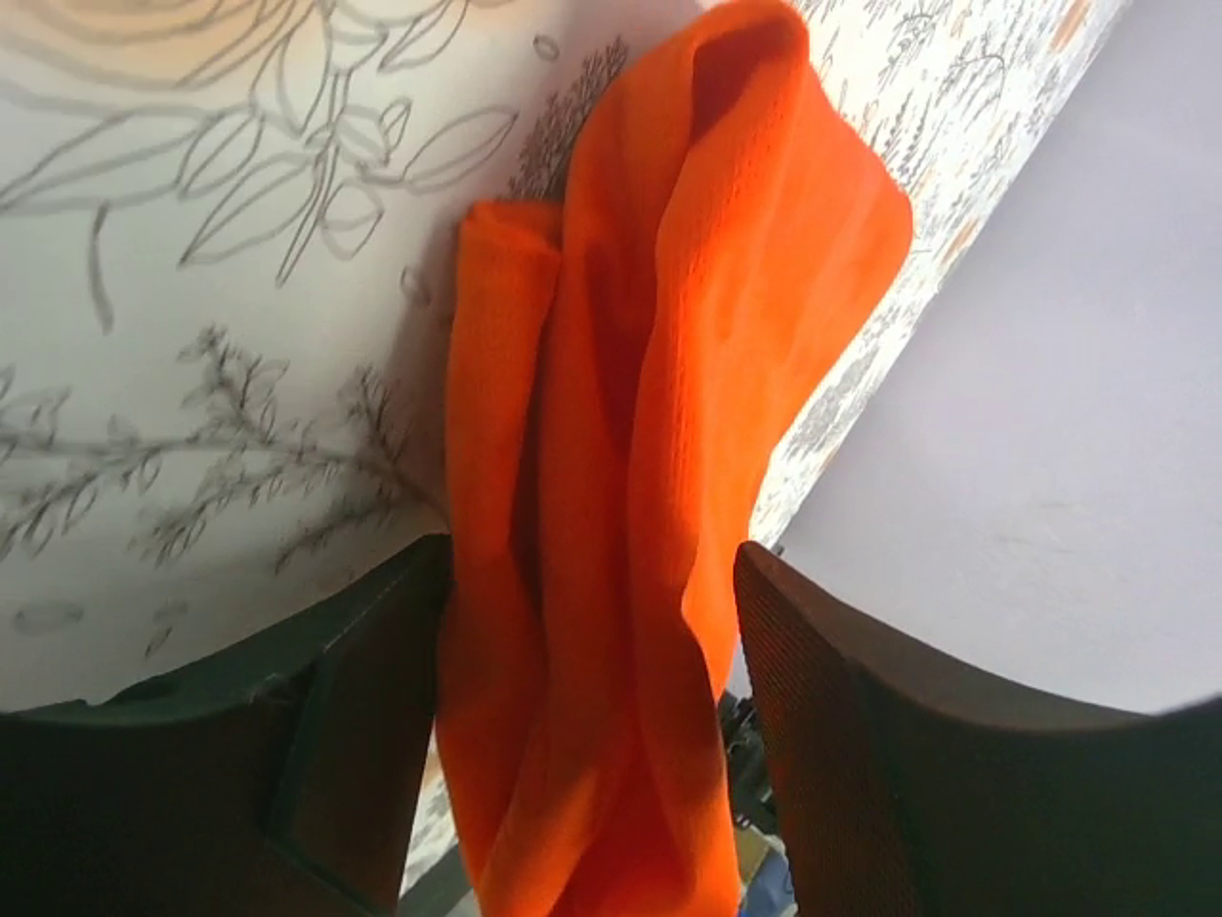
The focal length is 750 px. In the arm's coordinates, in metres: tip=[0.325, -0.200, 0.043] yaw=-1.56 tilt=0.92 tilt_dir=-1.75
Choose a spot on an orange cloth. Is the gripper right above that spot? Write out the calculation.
Orange cloth: pixel (579, 459)
Going straight down, the gripper lands at: (479, 476)
Error right in the picture: about -0.001 m
Error up in the picture: about 0.036 m
Picture right, in the arm's axes = (cos(yaw), sin(yaw)) = (cos(-1.56), sin(-1.56)) = (0.011, -1.000)
Picture up, in the arm's axes = (-sin(yaw), cos(yaw)) = (1.000, 0.011)
Move = error right * picture right + error up * picture up = -0.001 * (0.011, -1.000) + 0.036 * (1.000, 0.011) = (0.036, 0.001) m
Goal = tip + move = (0.325, -0.200) + (0.036, 0.001) = (0.361, -0.199) m
Distance to move = sqrt(0.036^2 + 0.001^2) = 0.036 m
Lined up (within 0.02 m)? 0.036 >= 0.02, so no
